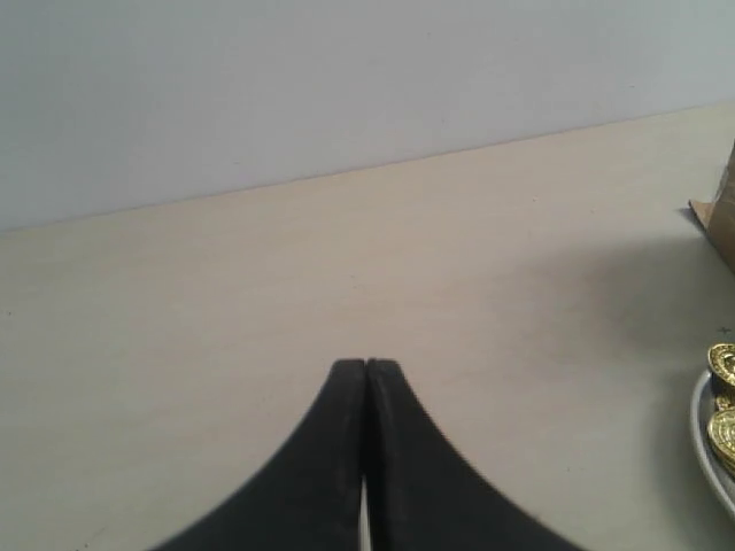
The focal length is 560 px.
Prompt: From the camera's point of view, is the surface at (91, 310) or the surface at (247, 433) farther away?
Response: The surface at (91, 310)

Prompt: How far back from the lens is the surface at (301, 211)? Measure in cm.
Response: 60.7 cm

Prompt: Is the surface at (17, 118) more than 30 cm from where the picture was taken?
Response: Yes

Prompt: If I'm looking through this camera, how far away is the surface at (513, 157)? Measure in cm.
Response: 66.6 cm

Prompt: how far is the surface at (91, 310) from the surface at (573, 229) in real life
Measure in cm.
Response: 43.2 cm

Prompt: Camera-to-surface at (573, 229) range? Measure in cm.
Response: 51.9 cm

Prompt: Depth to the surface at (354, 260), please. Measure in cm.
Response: 51.3 cm

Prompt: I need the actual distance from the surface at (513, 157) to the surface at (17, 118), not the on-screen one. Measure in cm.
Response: 53.3 cm

